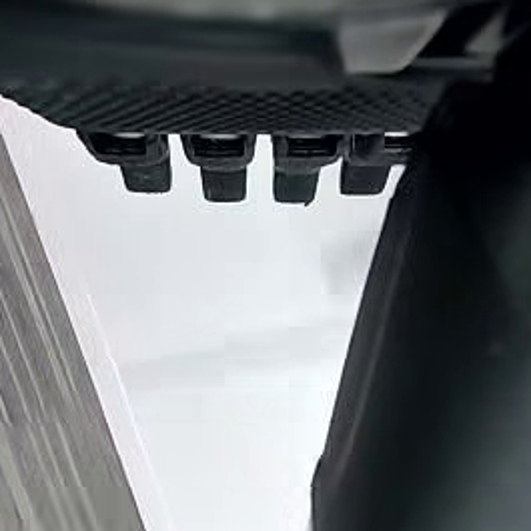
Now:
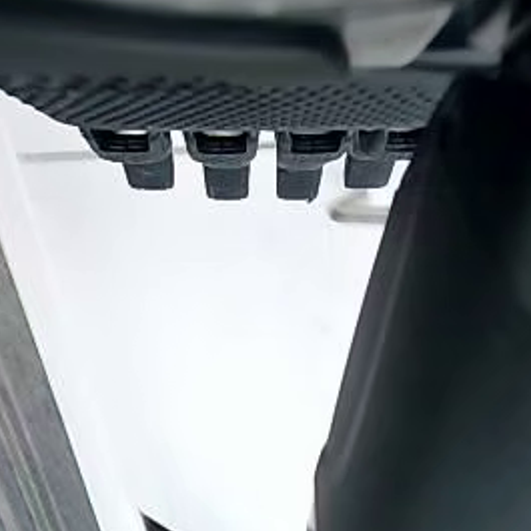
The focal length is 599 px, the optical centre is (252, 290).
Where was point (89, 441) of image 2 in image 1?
out of view
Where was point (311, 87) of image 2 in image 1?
on the gripper
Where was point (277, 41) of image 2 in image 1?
on the gripper
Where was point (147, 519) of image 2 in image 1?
out of view
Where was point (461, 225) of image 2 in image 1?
on the gripper
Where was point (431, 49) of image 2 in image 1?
on the gripper
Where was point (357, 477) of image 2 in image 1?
on the gripper
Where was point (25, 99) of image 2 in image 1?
on the gripper
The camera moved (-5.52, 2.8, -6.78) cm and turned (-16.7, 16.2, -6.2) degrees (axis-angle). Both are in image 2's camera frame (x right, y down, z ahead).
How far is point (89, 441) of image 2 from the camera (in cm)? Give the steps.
Match in image 1: out of view, so can't triangulate
Estimated depth ≈ 73.3 cm
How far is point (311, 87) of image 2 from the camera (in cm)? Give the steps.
Match in image 1: it moves with the camera, so can't triangulate
Estimated depth ≈ 6.4 cm
